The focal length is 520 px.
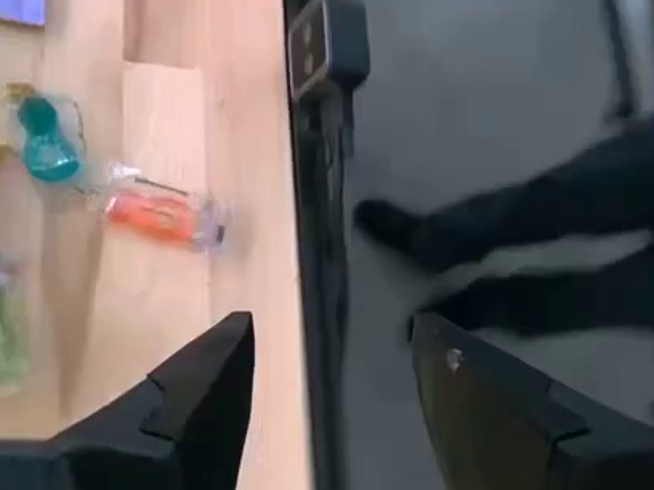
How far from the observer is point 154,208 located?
268 mm

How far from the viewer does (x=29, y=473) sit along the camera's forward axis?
1.30 inches

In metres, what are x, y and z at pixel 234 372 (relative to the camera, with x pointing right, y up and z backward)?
(-0.015, -0.020, -0.081)

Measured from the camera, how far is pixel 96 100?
10.47 inches

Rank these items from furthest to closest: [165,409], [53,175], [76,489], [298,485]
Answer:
[298,485]
[53,175]
[165,409]
[76,489]

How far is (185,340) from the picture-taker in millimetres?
263

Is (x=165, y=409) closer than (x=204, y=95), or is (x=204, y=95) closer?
(x=165, y=409)

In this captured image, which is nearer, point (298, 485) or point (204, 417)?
point (204, 417)

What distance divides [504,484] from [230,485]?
0.135ft

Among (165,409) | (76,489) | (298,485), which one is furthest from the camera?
(298,485)

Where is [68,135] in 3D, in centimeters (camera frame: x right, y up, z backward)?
(-13.1, 5.6, -25.4)

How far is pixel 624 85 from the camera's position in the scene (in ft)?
4.692

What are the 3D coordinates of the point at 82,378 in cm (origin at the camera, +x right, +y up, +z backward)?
(-11.7, -6.4, -24.0)

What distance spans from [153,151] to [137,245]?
5.2 cm

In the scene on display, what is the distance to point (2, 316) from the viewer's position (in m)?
0.230

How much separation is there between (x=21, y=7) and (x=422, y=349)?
27.0 cm

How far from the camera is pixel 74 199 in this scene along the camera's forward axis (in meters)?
0.253

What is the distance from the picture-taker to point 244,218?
0.288m

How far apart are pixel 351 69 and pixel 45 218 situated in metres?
0.170

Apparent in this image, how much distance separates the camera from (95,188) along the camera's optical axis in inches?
10.14

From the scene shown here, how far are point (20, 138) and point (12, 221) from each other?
0.042 m

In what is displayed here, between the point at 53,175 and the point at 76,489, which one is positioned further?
the point at 53,175

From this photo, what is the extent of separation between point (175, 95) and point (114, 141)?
0.144 ft
